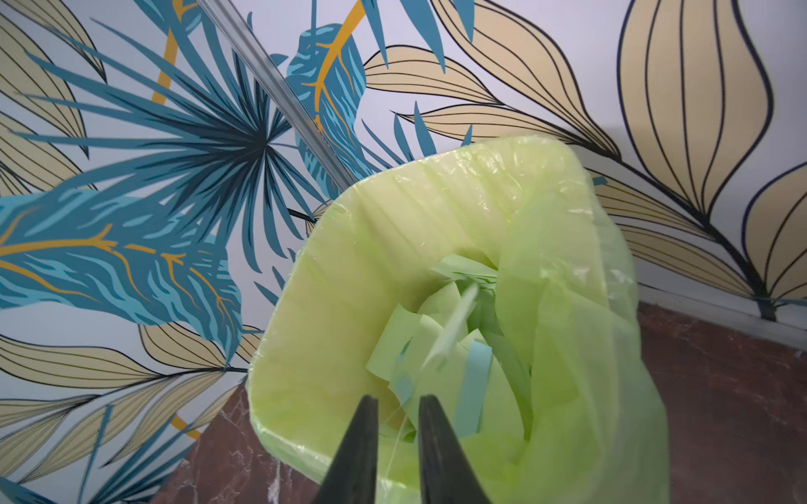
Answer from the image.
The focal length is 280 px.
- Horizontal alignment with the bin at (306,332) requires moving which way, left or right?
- left
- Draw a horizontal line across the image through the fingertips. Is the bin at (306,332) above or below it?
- above
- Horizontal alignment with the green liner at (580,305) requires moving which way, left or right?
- right
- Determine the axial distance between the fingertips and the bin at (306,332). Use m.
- about 0.110m
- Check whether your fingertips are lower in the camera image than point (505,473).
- no
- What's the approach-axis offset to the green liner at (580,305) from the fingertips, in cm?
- about 3.1cm
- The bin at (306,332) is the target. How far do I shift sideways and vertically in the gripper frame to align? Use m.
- left 0.073m and down 0.069m
